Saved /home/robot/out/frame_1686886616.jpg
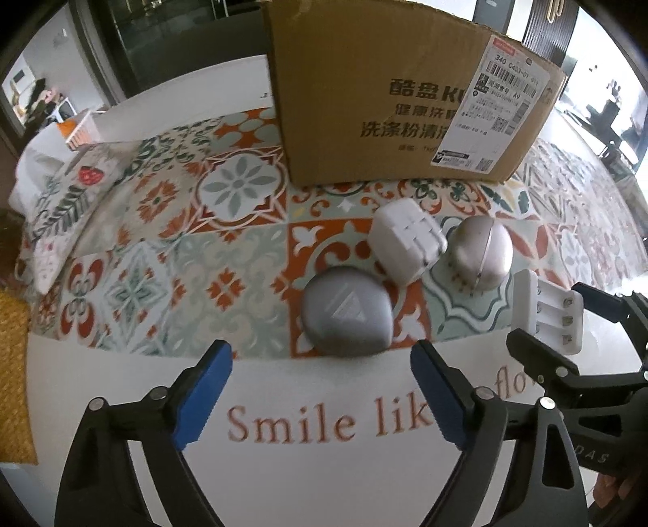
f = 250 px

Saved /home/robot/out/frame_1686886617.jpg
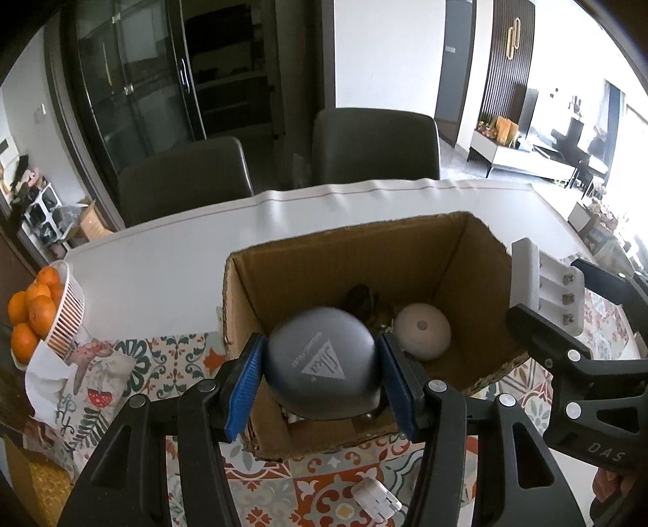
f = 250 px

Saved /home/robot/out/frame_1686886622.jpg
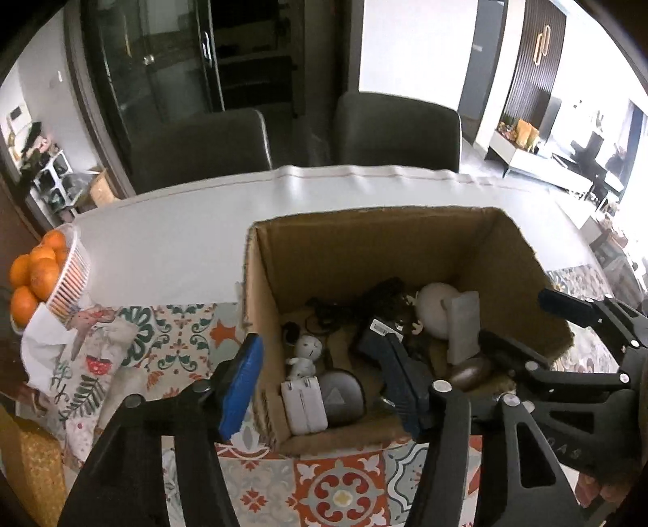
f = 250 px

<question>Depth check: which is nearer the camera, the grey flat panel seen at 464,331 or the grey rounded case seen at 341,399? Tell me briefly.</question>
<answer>I'd say the grey rounded case.</answer>
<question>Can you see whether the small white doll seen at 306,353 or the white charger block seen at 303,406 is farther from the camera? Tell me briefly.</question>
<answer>That's the small white doll.</answer>
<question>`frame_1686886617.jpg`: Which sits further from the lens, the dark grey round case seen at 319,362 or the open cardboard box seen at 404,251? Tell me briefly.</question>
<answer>I'd go with the open cardboard box.</answer>
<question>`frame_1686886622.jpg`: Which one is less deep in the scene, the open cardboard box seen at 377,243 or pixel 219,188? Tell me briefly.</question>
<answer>The open cardboard box seen at 377,243 is the nearer one.</answer>
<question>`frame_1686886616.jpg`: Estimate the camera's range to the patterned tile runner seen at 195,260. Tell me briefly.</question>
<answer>Maybe 0.181m.</answer>
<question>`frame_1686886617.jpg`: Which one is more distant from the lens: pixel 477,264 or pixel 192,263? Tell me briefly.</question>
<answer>Pixel 192,263 is farther.</answer>
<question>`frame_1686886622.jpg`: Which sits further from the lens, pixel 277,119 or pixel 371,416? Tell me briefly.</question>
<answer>The farther one is pixel 277,119.</answer>
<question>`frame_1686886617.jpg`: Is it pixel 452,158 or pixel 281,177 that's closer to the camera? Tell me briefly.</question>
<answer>Pixel 281,177 is nearer the lens.</answer>
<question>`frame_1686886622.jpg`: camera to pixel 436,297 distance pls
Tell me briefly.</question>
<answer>Its depth is about 0.261m.</answer>
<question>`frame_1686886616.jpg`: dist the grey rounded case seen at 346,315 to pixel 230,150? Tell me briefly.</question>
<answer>Best guess: 0.214m.</answer>
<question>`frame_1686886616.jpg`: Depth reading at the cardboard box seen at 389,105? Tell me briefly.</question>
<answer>Around 0.129m.</answer>
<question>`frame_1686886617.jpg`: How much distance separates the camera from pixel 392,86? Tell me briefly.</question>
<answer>It's 1.000m away.</answer>
